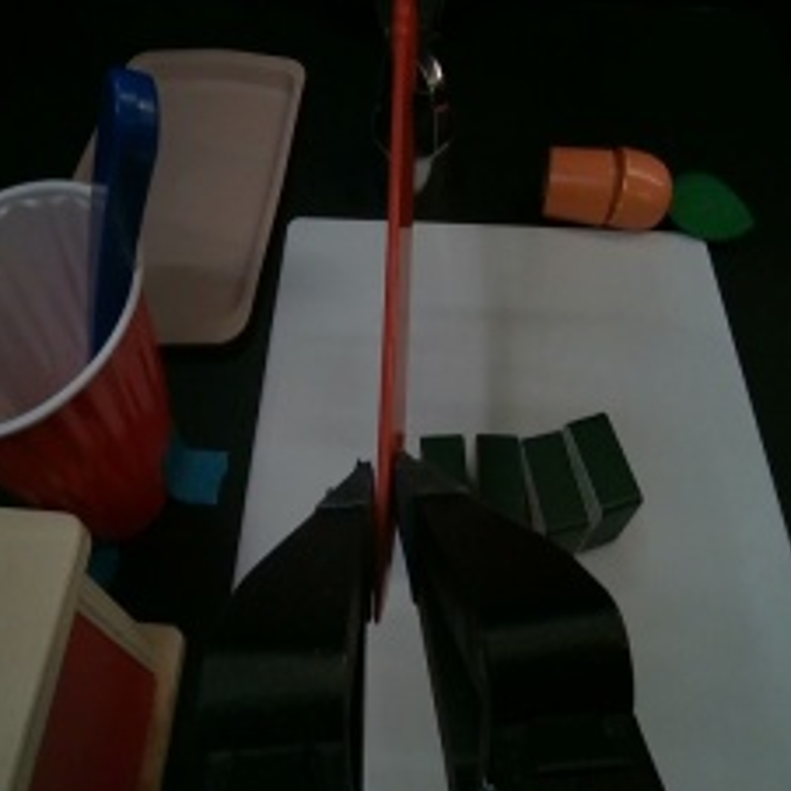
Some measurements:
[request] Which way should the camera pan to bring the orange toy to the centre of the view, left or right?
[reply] right
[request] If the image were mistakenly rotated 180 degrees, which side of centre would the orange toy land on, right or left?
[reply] left
